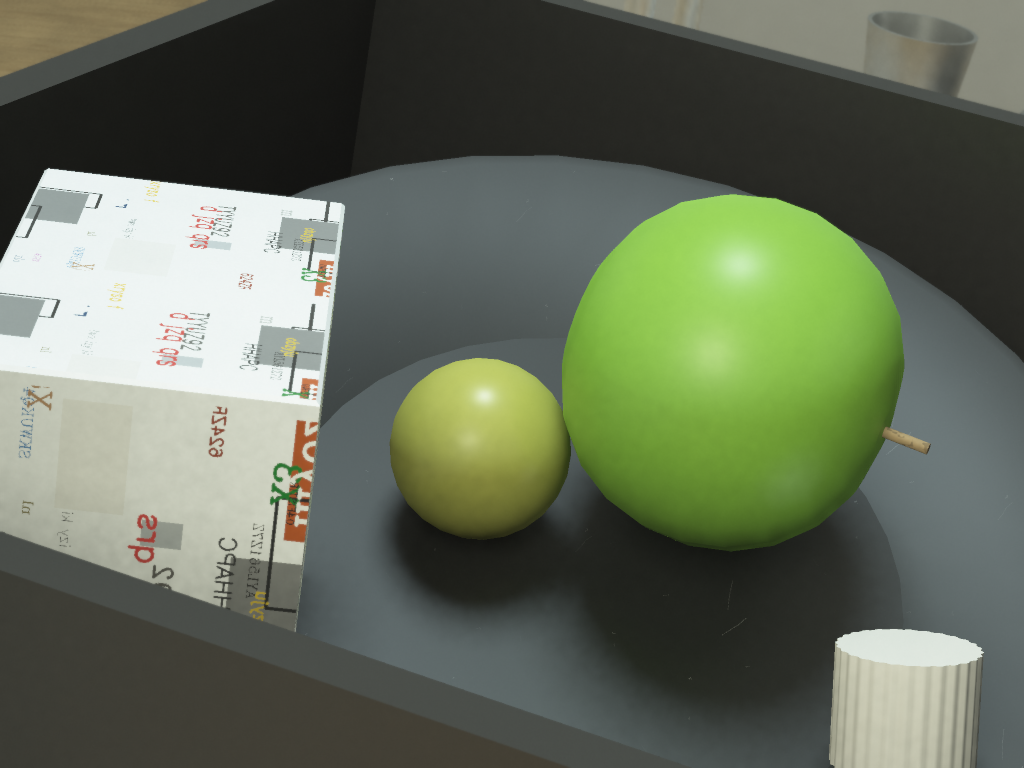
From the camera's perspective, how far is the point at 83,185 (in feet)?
1.978

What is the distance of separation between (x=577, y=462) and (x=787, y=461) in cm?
7.9

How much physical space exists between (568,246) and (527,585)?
0.102 meters

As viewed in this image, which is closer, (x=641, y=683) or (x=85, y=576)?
(x=85, y=576)

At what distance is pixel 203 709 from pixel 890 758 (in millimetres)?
210

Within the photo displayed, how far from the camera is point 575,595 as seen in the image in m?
0.649

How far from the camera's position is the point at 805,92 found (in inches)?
30.67

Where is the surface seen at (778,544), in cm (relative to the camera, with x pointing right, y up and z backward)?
(6.0, -3.6, -66.7)

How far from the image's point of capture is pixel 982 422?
691 mm

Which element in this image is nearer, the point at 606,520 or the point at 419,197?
the point at 606,520

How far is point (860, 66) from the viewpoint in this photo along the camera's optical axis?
432.8 centimetres

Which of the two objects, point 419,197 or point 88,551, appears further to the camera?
point 419,197

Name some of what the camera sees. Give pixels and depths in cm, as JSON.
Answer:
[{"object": "cap", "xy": [905, 700], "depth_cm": 59.6}]

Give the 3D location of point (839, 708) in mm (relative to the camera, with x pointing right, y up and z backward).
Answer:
(67, -67, -607)

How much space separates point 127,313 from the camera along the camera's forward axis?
0.533 m

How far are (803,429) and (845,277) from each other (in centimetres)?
3.4

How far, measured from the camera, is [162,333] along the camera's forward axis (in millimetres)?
525

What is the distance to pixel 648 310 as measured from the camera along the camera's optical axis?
2.003 ft
